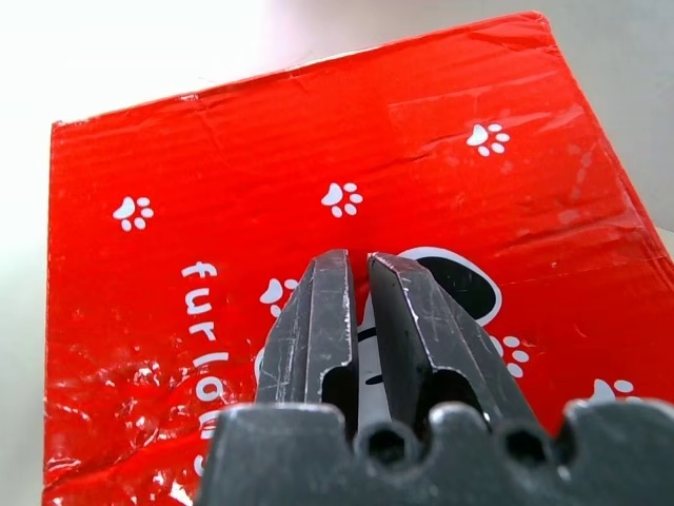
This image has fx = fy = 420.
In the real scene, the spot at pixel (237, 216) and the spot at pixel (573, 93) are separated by 10.5 cm, point to point.
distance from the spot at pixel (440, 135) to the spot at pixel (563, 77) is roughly 4.3 cm
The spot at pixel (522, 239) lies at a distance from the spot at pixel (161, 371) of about 10.0 cm.
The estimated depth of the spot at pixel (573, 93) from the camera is 12.3 cm.
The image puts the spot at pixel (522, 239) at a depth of 11.1 cm.
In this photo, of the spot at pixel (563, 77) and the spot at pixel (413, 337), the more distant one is the spot at pixel (563, 77).
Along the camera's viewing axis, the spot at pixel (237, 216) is 11.7 cm out.
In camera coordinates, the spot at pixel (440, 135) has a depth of 12.1 cm.
